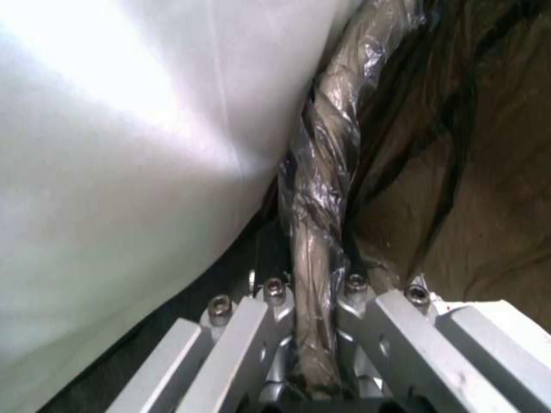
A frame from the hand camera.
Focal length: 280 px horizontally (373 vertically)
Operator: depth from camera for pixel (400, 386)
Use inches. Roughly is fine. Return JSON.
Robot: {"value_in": 3}
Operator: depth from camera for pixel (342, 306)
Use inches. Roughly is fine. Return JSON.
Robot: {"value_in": 4}
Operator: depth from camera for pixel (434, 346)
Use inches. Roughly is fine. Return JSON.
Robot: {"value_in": 3}
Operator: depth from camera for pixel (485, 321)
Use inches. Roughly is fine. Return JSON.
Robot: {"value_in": 3}
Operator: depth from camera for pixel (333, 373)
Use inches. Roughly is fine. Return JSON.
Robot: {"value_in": 4}
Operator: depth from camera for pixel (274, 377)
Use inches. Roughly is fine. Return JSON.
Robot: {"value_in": 4}
